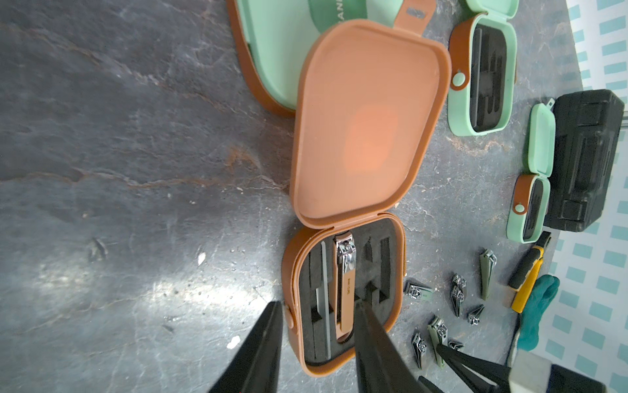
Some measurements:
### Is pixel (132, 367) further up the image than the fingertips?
No.

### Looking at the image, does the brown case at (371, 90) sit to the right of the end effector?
Yes.

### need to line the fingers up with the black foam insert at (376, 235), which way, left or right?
Right.

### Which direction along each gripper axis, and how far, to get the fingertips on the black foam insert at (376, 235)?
Right by 49 mm; down by 23 mm; forward by 83 mm.

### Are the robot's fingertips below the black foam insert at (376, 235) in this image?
Yes.

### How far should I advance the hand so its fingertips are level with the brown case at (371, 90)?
Approximately 57 mm.

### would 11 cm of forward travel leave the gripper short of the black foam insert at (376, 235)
No.

